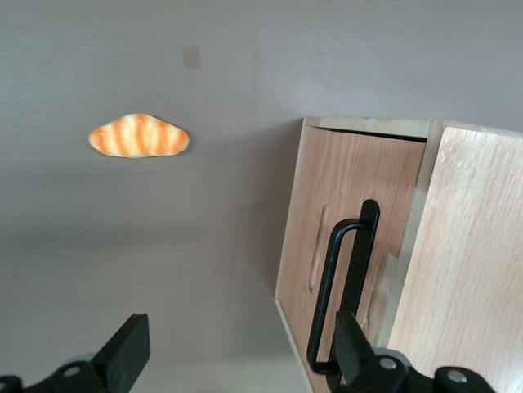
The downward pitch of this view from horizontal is 73 degrees.
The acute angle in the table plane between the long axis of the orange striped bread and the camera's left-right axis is 1 degree.
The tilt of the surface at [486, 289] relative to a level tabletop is 0 degrees.
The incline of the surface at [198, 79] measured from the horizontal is 0 degrees.
